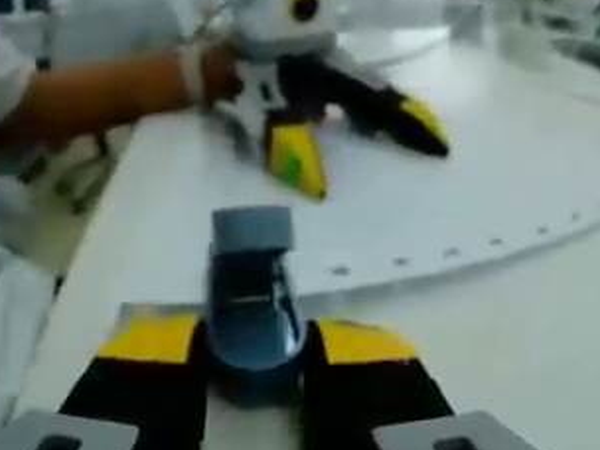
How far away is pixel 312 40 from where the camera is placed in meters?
0.29

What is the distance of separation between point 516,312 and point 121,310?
0.485ft

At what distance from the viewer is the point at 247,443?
0.10 meters

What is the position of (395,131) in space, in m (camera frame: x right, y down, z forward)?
(0.068, -0.063, 0.285)

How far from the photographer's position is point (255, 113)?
262 mm

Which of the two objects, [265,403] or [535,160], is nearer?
[265,403]

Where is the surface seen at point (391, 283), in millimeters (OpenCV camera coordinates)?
(36, 24, 162)

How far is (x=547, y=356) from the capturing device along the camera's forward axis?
0.392 ft

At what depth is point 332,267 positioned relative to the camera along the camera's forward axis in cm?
17.3

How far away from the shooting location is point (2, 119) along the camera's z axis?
0.36m

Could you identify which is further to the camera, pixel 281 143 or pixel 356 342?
pixel 281 143

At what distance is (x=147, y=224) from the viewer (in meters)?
0.21

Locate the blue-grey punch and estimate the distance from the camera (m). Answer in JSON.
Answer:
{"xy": [251, 293], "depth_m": 0.123}

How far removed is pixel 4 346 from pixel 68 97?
26.9 cm

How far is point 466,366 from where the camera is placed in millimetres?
123

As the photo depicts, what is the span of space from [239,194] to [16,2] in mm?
2467

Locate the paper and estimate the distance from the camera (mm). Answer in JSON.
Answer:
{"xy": [482, 214], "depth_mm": 203}

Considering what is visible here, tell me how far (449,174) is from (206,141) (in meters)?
0.19

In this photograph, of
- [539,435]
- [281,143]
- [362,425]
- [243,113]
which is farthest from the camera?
[243,113]
